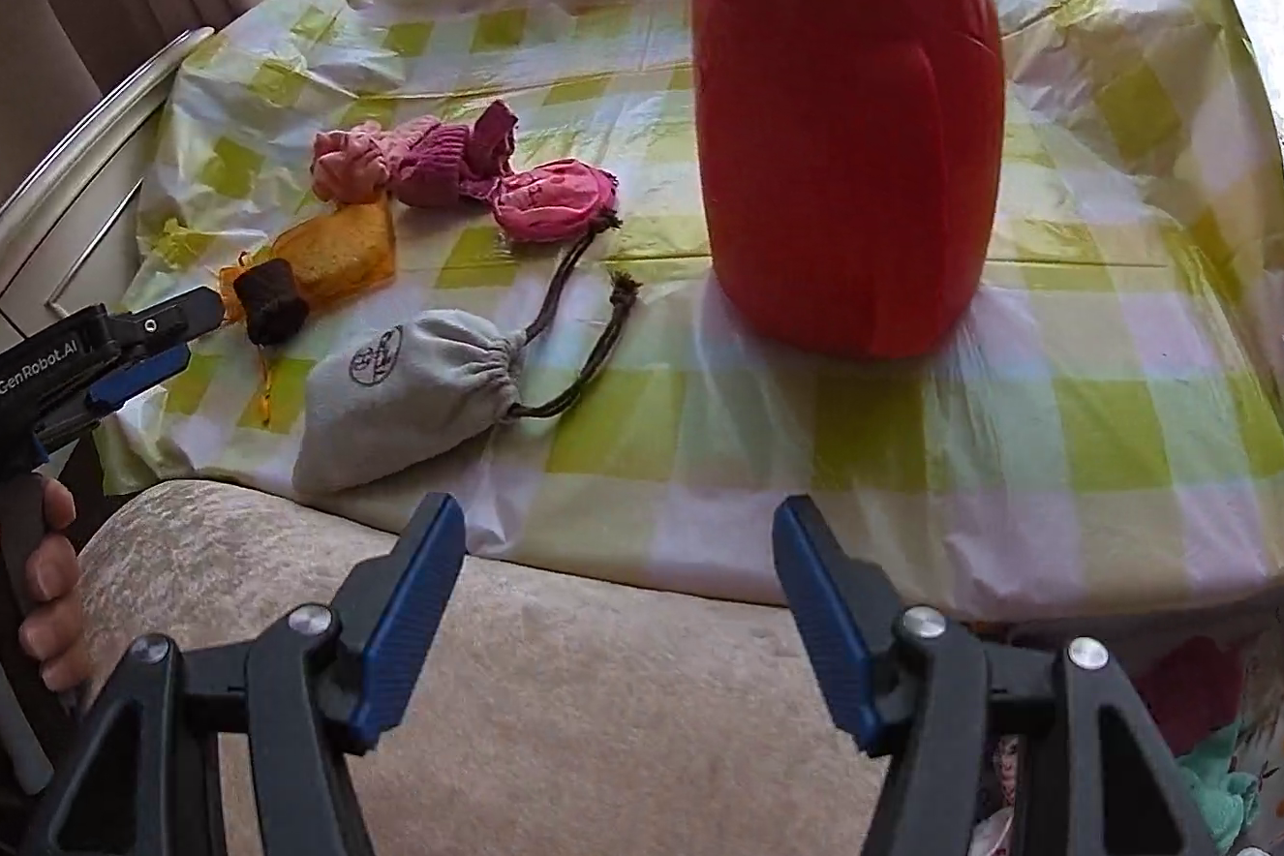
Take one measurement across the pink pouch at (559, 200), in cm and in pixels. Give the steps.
Actual size ≈ 7.9 cm
Opposite edges: (495, 219), (617, 184)
Size in pixels = √((617 − 495)² + (219 − 184)²) = 127 px
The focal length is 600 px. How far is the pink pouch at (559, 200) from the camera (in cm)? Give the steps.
Distance = focal length × actual size ÷ size in pixels = 600 × 7.9 ÷ 127 = 37.3 cm
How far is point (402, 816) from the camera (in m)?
0.11
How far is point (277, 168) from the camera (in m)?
0.50
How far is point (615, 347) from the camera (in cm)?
28.8
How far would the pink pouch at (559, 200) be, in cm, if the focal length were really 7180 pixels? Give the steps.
Distance = focal length × actual size ÷ size in pixels = 7180 × 7.9 ÷ 127 = 446.6 cm
